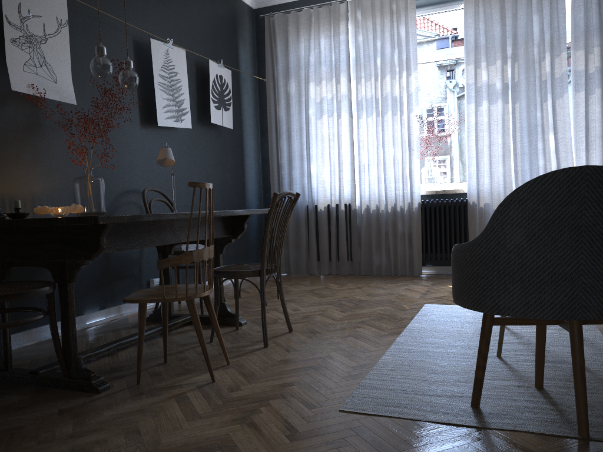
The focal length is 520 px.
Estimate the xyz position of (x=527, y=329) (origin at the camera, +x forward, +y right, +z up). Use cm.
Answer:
(286, 124, -52)

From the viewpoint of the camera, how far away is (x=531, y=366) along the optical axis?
2236 mm

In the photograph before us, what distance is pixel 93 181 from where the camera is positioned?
10.2 ft

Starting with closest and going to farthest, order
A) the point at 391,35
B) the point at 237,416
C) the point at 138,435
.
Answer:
1. the point at 138,435
2. the point at 237,416
3. the point at 391,35

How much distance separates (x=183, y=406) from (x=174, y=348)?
0.86 metres

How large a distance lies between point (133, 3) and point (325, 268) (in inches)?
119

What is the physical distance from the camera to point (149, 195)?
13.4 ft

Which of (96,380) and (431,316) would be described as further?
(431,316)

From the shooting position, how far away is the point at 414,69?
5.03 m

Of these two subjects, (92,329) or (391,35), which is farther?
(391,35)

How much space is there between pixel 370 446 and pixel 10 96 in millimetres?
2718

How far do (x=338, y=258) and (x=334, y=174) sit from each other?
88 cm

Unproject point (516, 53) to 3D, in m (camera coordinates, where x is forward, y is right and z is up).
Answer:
(4.65, 1.92, 1.61)

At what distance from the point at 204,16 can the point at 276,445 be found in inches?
169

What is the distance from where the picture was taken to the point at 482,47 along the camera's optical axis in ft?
15.7

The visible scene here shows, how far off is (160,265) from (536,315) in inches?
55.0

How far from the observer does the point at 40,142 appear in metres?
3.14

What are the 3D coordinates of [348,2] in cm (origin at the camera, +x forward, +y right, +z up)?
(522, 47, 232)

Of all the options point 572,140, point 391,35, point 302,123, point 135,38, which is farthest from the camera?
point 302,123

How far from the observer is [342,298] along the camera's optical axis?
13.4ft

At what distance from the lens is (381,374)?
2211 millimetres

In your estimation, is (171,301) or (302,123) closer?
(171,301)

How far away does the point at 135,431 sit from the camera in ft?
5.72
